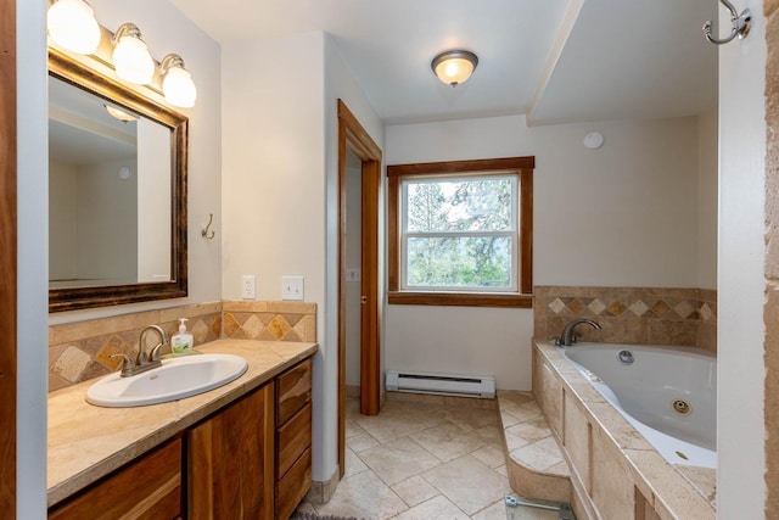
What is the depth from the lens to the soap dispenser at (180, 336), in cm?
151.7
